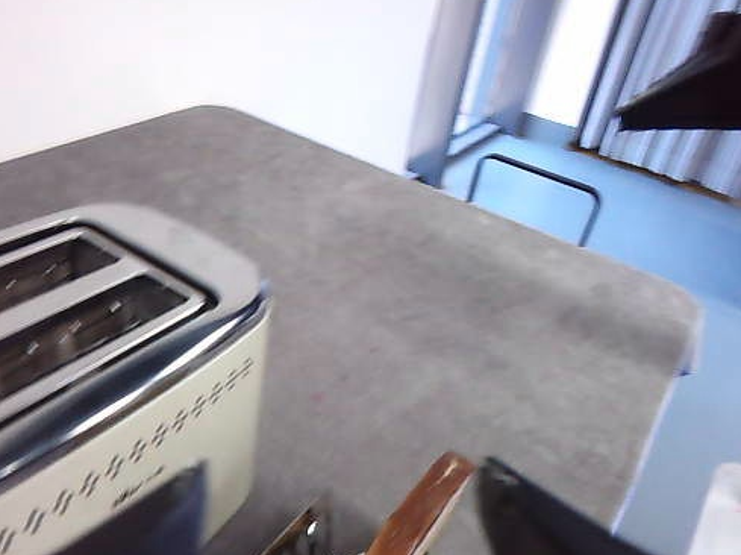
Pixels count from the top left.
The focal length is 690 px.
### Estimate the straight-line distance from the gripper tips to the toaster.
8.2 inches

